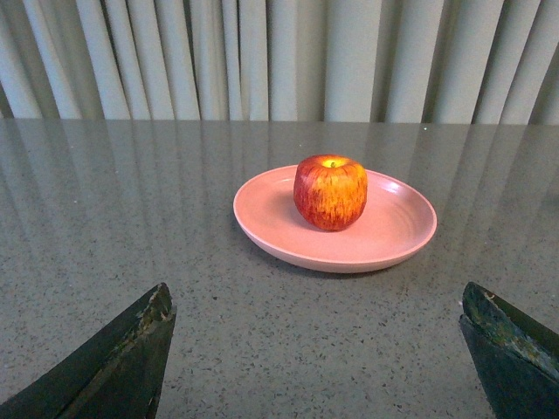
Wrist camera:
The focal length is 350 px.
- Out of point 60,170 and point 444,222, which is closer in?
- Point 444,222
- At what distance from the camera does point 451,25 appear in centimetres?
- 64.3 centimetres
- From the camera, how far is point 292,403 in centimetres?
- 19.5 centimetres
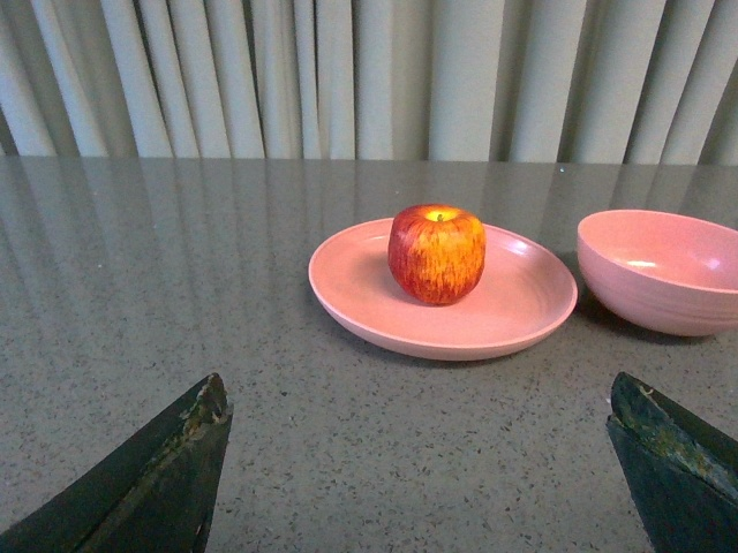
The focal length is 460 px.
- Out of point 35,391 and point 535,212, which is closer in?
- Point 35,391
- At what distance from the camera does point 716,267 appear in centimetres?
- 34.8 centimetres
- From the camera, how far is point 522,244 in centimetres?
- 38.6 centimetres
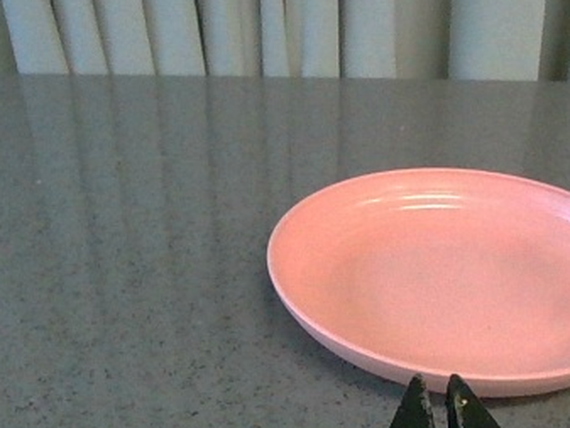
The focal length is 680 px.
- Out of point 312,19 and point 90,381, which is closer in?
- Point 90,381
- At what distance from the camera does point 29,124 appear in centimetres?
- 60.1 centimetres
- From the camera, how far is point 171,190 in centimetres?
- 47.3 centimetres
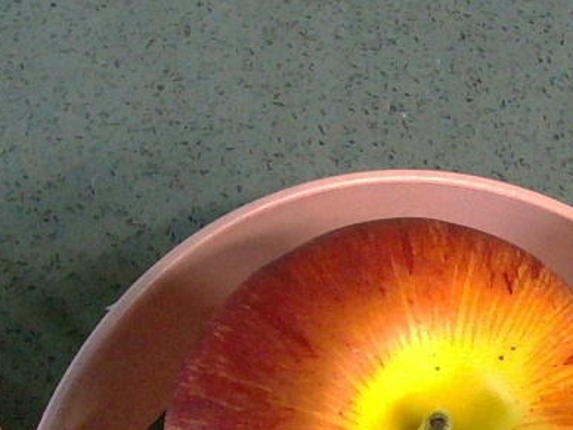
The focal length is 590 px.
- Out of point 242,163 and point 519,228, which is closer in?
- Point 519,228
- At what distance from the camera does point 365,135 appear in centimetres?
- 20.4 centimetres
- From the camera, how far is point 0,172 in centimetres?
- 19.7 centimetres
